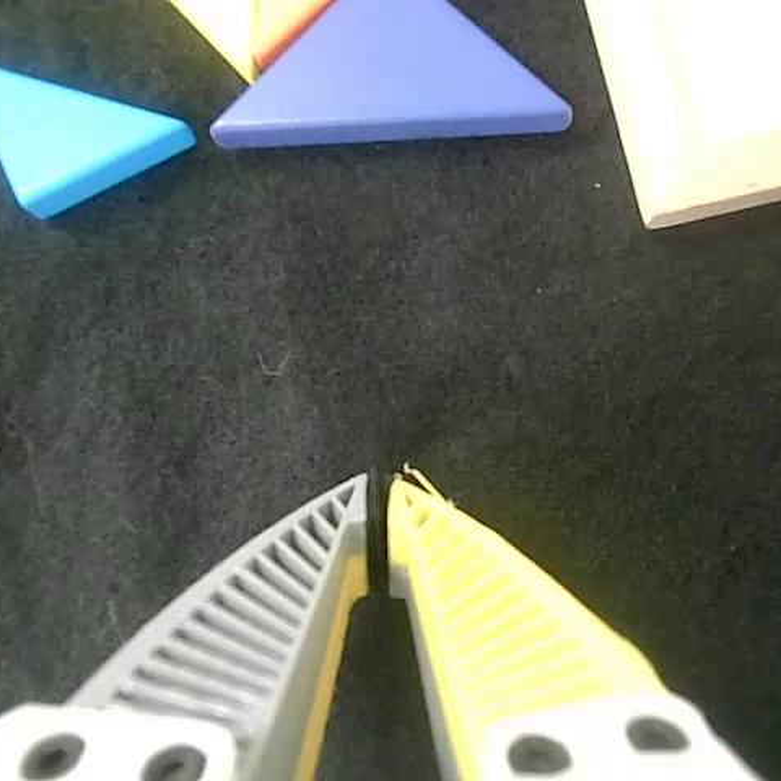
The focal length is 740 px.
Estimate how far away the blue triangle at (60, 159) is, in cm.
14.0
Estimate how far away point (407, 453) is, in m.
0.137
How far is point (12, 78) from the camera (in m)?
0.144
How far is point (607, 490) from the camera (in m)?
0.130
